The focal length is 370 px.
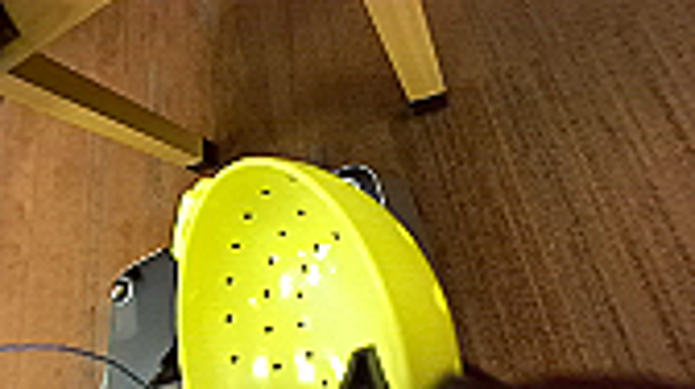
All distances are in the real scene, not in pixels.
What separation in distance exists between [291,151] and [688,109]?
0.82m

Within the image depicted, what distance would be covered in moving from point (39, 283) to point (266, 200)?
5.585 ft

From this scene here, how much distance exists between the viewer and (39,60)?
708mm

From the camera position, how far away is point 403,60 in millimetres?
676

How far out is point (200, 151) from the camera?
1047 millimetres

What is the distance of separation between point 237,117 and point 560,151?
0.85 m

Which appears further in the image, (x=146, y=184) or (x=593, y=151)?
(x=146, y=184)

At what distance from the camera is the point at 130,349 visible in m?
0.71

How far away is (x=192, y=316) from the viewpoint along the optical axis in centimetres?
19.0

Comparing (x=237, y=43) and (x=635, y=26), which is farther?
(x=237, y=43)

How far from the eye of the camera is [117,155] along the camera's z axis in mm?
1361

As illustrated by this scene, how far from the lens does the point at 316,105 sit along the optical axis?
39.08 inches

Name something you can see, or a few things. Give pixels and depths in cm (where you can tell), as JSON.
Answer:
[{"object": "yellow-green bowl", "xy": [299, 279]}, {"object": "wooden table leg", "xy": [403, 51], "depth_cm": 65.7}]

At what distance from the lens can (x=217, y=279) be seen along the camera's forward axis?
0.20 meters

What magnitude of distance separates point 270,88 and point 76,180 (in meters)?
0.95

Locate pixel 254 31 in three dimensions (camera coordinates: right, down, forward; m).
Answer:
(-0.288, -0.512, 1.167)

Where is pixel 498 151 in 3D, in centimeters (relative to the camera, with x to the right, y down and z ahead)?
(30.9, -8.8, 76.1)
